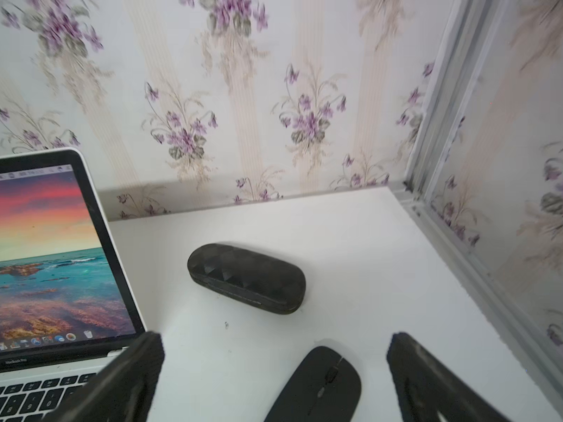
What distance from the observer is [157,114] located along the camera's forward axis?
37.8 centimetres

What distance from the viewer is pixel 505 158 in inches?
13.46

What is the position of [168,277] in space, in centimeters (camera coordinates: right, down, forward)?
(-15.9, 8.7, 32.6)

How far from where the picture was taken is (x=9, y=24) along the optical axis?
29.5cm

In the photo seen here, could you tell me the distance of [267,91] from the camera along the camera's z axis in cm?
37.9

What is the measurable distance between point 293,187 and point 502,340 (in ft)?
1.15

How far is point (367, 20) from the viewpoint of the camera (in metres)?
0.34

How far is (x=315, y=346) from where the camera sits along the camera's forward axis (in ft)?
0.85

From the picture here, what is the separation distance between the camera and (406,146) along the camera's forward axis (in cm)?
46.7

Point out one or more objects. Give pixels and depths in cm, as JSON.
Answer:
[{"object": "black mouse", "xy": [318, 383], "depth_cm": 21.7}, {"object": "long black case", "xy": [247, 277], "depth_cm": 28.3}]

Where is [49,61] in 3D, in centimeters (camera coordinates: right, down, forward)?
(-33.4, -20.0, 32.3)

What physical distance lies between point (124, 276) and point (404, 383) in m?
0.24

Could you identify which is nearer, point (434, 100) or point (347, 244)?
point (347, 244)

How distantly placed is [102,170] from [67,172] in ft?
0.90

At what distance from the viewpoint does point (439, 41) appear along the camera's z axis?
0.37 m

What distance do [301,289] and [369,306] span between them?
3.28 inches

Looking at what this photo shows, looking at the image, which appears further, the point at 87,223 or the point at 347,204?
the point at 347,204
